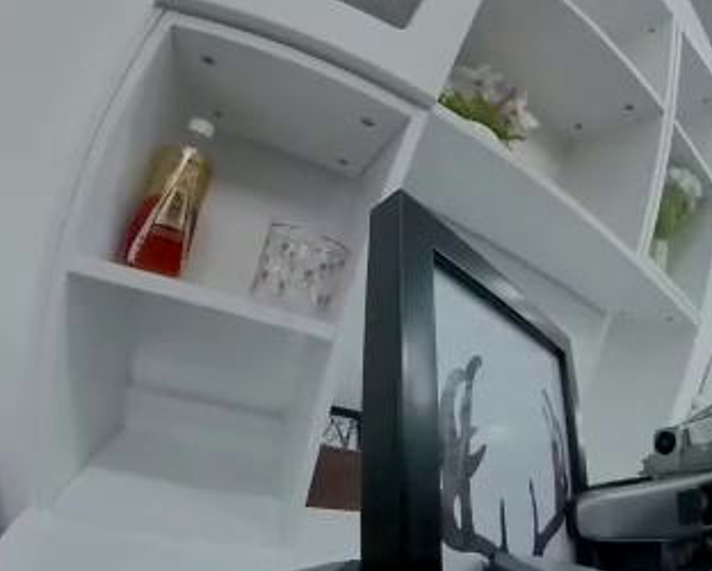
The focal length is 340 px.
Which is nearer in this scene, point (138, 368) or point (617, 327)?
point (138, 368)

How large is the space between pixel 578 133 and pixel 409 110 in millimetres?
538

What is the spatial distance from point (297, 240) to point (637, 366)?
775 mm

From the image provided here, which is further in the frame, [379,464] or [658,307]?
[658,307]

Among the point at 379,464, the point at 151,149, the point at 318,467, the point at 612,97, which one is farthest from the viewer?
the point at 612,97

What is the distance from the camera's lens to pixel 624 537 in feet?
0.328

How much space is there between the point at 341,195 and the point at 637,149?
538 mm

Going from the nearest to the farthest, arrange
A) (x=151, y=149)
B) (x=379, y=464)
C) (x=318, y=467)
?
(x=379, y=464), (x=151, y=149), (x=318, y=467)

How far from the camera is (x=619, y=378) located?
2.121ft

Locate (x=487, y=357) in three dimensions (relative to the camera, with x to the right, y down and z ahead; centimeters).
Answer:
(4.8, 2.5, 11.9)

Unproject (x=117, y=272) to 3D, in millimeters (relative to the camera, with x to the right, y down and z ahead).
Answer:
(-210, -20, 291)

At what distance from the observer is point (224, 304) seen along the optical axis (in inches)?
12.30

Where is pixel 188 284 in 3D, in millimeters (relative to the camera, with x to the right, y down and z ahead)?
(-149, -6, 307)

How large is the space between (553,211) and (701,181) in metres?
0.498

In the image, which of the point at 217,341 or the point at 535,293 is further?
the point at 535,293

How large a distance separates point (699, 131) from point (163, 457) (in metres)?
1.336

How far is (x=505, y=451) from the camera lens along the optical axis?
10.9 cm

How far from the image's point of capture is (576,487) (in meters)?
0.126

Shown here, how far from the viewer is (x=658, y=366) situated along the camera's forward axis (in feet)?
1.860

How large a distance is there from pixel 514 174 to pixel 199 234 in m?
0.443

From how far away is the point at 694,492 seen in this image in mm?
97

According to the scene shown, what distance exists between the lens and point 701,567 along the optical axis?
0.090 m

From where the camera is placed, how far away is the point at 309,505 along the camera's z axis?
41.5cm
